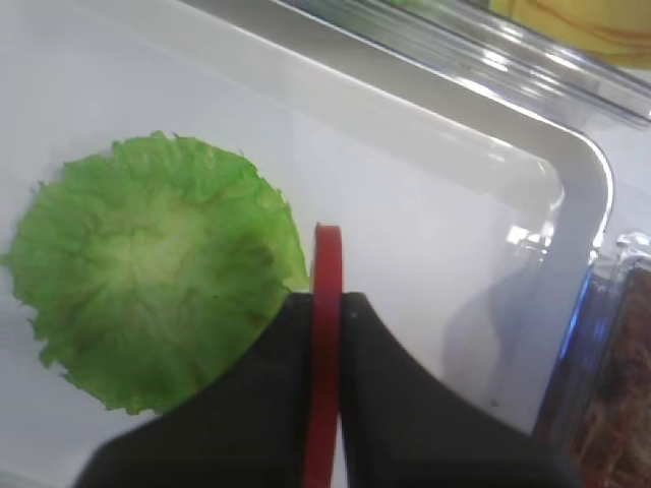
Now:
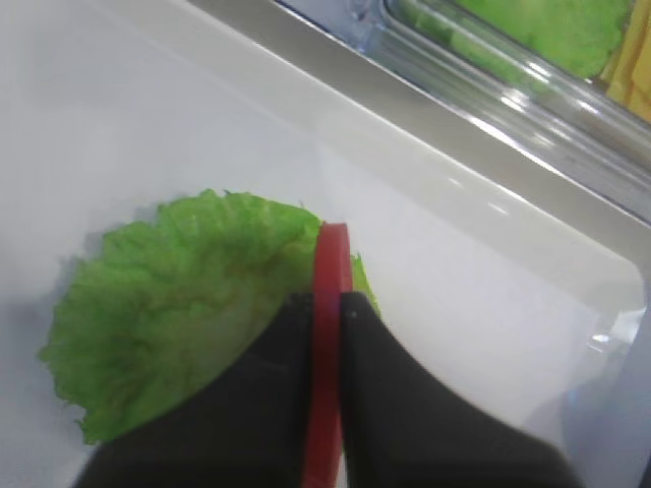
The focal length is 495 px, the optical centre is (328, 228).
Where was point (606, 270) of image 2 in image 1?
[524, 172]
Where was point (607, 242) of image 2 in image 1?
[521, 145]
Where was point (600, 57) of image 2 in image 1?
out of view
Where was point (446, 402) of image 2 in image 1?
on the gripper
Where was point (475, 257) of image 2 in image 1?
[398, 174]
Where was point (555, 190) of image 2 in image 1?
[462, 102]
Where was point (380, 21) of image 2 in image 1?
out of view
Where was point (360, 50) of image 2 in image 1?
out of view
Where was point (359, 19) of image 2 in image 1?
out of view
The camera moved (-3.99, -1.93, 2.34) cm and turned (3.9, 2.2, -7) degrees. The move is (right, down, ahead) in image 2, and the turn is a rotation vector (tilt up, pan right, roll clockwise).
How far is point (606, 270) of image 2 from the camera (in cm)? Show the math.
In image 1: (524, 172)
Lens distortion: small
With the camera's turn undone = (524, 172) rotated by (-3.9, -2.2, 7) degrees = (505, 229)
Disparity in x = 505 - 606 = -101 px
Pixels from centre = 505 - 328 = 177 px
Depth = (focal length × move right - pixels from centre × move ahead) / disparity = (495 × (-3.99) - 177 × 2.34) / (-101) = (-1975.05 - 414.18) / (-101) = -2389.23 / (-101) = 23.7 cm
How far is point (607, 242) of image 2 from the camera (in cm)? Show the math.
In image 1: (521, 145)
Lens distortion: small
With the camera's turn undone = (521, 145) rotated by (-3.9, -2.2, 7) degrees = (505, 203)
Disparity in x = 505 - 607 = -102 px
Pixels from centre = 505 - 328 = 177 px
Depth = (focal length × move right - pixels from centre × move ahead) / disparity = (495 × (-3.99) - 177 × 2.34) / (-102) = (-1975.05 - 414.18) / (-102) = -2389.23 / (-102) = 23.4 cm
